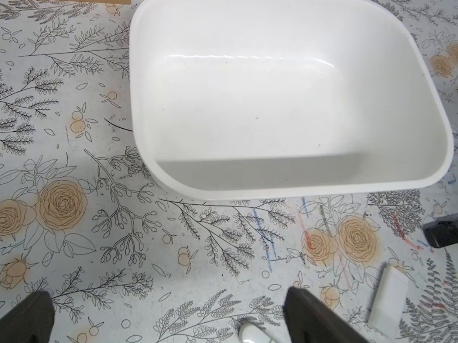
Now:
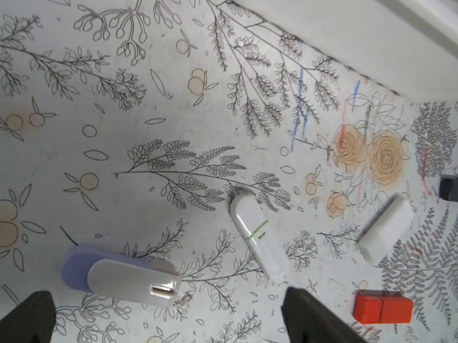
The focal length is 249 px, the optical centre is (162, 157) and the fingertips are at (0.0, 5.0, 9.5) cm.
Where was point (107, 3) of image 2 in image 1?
[115, 237]
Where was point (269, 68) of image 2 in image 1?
[229, 221]
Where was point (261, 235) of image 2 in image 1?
out of view
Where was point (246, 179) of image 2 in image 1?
[244, 310]
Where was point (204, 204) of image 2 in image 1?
out of view
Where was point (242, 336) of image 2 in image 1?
out of view
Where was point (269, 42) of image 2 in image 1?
[222, 205]
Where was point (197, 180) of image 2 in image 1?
[207, 327]
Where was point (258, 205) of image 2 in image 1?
[260, 328]
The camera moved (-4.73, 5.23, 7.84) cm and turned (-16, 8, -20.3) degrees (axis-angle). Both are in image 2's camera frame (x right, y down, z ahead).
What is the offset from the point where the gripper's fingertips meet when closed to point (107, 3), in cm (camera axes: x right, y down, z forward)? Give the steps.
Match in image 1: (115, 237)
Lens distortion: small, but non-square pixels can throw off triangulation
Depth by eye: about 11.8 cm
Right of the camera: about -2.6 cm
Down from the camera: about -6.9 cm
From the fingertips = (right, down, depth) - fingertips = (-2.6, -6.9, 11.8) - (0.0, 5.0, 9.5) = (-2.6, -11.9, 2.3) cm
Between the fingers? no
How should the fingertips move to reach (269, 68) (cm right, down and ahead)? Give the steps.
Match in image 1: (229, 221)
Lens distortion: small, but non-square pixels can throw off triangulation
Depth by eye: about 14.8 cm
Right of the camera: about 6.3 cm
Down from the camera: about -5.0 cm
From the fingertips = (right, down, depth) - fingertips = (6.3, -5.0, 14.8) - (0.0, 5.0, 9.5) = (6.3, -10.0, 5.3) cm
Between the fingers? no
